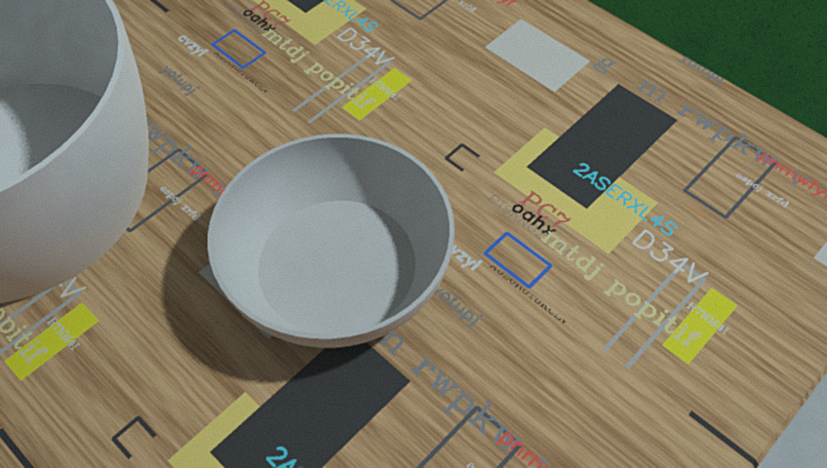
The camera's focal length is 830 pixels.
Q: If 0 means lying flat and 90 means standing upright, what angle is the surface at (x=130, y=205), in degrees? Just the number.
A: 75
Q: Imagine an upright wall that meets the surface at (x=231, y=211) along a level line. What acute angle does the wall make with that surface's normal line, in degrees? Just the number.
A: 74
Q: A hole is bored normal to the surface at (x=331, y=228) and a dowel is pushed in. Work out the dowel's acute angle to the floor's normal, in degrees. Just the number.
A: 0
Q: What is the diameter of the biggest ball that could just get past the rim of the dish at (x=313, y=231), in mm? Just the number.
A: 91
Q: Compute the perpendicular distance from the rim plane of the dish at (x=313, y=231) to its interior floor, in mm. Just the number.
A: 26
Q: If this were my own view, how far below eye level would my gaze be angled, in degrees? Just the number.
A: 56
